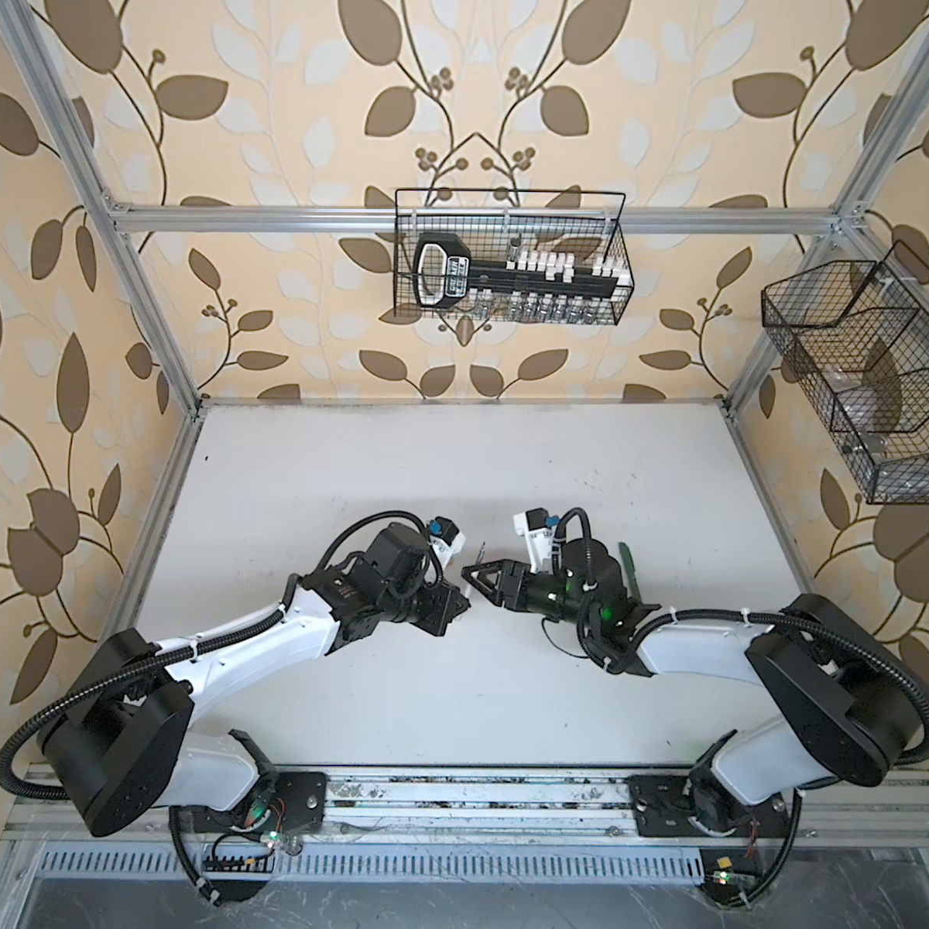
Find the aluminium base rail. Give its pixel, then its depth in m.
(384, 826), 0.738 m
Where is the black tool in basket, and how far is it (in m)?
(445, 275), 0.853 m
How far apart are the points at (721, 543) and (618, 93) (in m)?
0.737
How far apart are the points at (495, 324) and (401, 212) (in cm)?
29.9
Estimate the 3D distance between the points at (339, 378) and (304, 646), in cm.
74.5
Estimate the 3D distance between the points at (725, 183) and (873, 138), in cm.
20.0
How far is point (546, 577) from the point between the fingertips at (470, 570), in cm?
12.4
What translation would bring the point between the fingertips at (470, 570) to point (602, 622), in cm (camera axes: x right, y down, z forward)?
15.0, 3.3, -15.6
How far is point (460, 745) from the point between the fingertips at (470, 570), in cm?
24.2
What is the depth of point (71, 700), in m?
0.405
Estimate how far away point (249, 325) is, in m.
1.117
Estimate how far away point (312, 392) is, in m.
1.241
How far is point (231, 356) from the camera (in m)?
1.180
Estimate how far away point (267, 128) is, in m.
0.844
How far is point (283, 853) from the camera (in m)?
0.718
